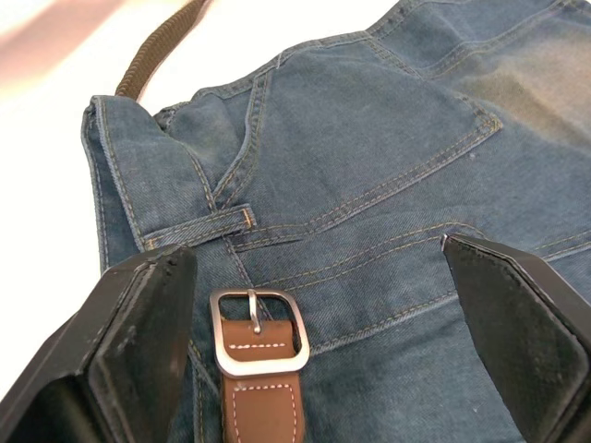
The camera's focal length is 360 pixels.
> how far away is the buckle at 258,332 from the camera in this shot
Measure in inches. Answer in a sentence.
From the viewpoint of this photo, the buckle at 258,332 is 4.9 inches away.
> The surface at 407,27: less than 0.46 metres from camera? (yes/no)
Yes.
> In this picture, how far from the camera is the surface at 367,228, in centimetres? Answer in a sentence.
The depth of the surface at 367,228 is 17.5 centimetres.
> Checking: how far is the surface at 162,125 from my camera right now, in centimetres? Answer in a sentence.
In this image, the depth of the surface at 162,125 is roughly 19.6 centimetres.
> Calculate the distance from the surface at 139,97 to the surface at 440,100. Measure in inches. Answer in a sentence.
The 3D distance between the surface at 139,97 and the surface at 440,100 comes to 7.1 inches.
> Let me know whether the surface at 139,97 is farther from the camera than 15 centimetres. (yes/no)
Yes.
